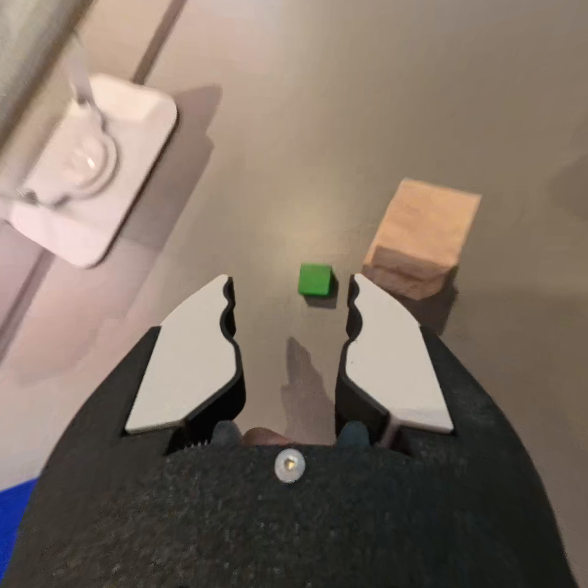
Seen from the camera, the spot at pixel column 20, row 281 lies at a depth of 302 millimetres.
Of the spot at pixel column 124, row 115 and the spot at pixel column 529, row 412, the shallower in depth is the spot at pixel column 529, row 412.
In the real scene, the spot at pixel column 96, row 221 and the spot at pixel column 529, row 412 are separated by 447 millimetres, point to point.
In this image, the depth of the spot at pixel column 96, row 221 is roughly 286 millimetres.
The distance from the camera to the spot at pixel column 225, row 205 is 258 millimetres.
